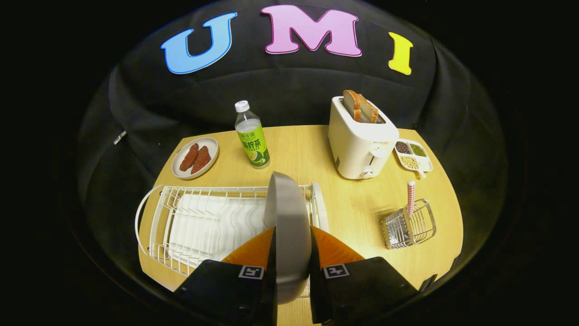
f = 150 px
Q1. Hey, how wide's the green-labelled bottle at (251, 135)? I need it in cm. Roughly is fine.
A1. about 6 centimetres

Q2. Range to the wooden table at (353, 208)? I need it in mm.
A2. about 316 millimetres

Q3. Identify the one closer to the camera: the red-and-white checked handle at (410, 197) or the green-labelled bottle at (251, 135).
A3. the red-and-white checked handle

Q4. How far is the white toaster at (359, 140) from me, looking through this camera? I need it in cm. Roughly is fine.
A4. about 26 centimetres

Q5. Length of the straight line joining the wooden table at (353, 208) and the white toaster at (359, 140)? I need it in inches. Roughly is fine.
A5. about 7 inches

